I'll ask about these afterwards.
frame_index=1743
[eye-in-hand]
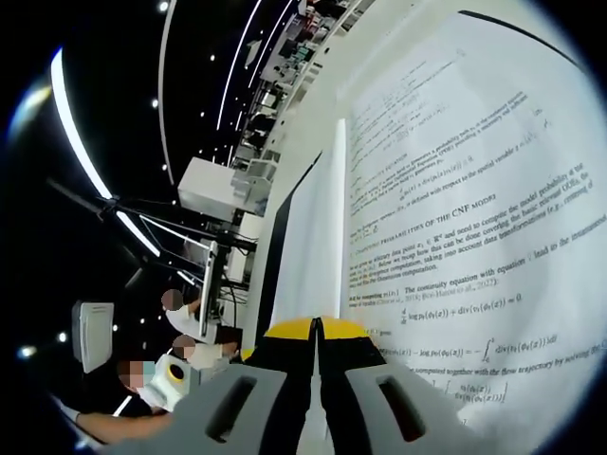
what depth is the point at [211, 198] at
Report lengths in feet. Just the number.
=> 12.9
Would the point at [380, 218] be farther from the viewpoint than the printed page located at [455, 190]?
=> Yep.
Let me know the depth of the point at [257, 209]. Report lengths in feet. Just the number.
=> 13.5
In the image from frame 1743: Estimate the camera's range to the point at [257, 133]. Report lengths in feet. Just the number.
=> 14.8
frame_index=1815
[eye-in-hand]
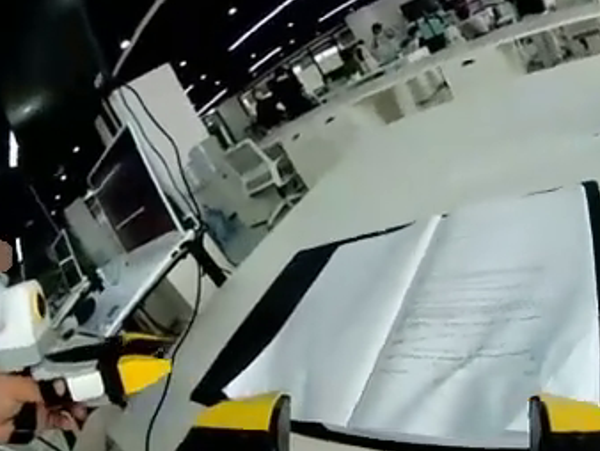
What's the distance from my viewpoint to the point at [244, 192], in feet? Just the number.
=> 12.2
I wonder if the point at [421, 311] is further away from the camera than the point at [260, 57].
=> Nope.
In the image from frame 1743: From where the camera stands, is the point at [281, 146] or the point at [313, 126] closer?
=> point at [313, 126]
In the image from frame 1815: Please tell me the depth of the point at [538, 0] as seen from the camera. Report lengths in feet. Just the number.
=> 10.3
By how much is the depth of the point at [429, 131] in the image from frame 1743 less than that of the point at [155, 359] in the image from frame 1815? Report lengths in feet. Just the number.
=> 0.7
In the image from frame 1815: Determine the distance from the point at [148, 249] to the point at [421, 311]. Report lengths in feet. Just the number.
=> 2.1
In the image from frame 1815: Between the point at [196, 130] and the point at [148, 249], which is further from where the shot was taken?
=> point at [196, 130]
